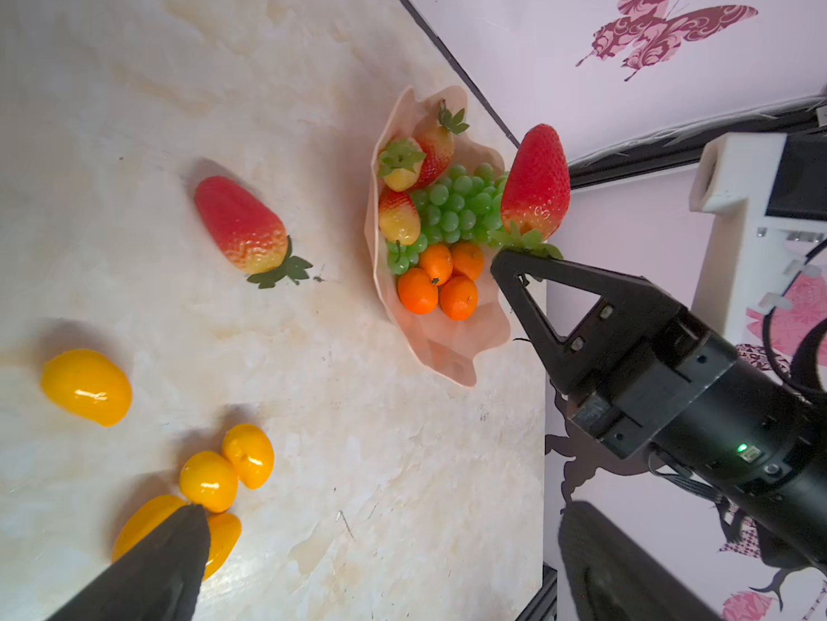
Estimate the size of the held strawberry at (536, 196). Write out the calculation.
Real span ≈ 5.5 cm
Opposite edges: (526, 231), (556, 132)
Span in pixels = √((556 − 526)² + (231 − 132)²) = 103 px
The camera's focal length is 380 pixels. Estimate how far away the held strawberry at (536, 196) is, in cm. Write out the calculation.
Distance from the camera = focal length × real span ÷ span in pixels = 380 × 5.5 ÷ 103 = 20.3 cm
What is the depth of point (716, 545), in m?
0.594
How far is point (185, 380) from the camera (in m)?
0.215
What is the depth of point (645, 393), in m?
0.164
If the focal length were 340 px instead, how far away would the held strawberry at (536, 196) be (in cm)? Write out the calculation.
Distance from the camera = focal length × real span ÷ span in pixels = 340 × 5.5 ÷ 103 = 18.2 cm
